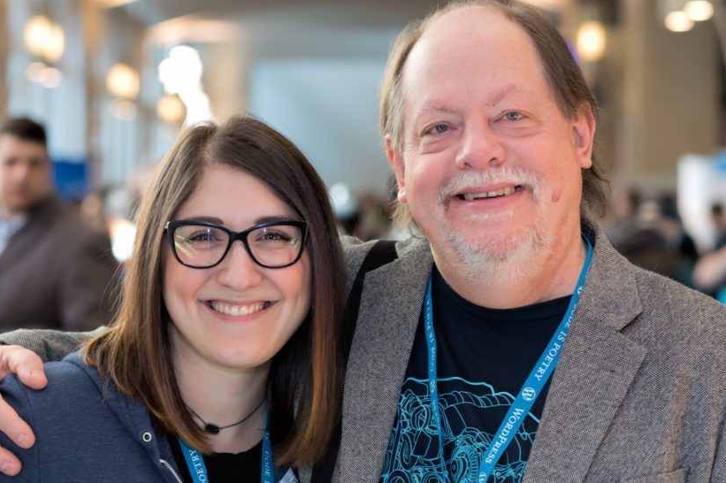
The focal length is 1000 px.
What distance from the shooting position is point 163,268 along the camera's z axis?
6.23ft

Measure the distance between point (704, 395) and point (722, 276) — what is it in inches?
205

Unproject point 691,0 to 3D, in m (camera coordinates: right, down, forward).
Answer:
(3.41, -2.49, 10.27)

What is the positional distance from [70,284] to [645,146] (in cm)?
1391

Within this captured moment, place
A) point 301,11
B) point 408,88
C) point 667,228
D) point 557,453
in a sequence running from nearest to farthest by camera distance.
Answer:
1. point 557,453
2. point 408,88
3. point 667,228
4. point 301,11

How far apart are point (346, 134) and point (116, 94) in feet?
73.9

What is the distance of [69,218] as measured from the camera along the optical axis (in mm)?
4438

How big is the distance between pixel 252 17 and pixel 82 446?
28677mm

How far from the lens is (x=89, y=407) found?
182 centimetres

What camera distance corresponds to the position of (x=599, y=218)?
217 centimetres

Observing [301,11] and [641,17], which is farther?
[301,11]

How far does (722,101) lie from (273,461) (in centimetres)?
2205

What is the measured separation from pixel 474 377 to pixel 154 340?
61cm

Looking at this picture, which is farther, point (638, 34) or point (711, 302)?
point (638, 34)

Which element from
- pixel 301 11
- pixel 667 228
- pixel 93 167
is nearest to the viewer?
pixel 667 228

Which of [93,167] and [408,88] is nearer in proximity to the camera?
[408,88]

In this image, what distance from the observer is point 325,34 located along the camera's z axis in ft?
109

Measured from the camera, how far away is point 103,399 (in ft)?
6.02

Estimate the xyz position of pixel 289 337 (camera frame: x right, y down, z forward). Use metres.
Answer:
(-0.15, 0.19, 2.01)

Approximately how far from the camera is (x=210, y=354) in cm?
187

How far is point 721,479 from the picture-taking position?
1.65m

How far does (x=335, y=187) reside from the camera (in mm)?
35228

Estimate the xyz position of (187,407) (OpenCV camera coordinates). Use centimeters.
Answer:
(-34, 32, 193)
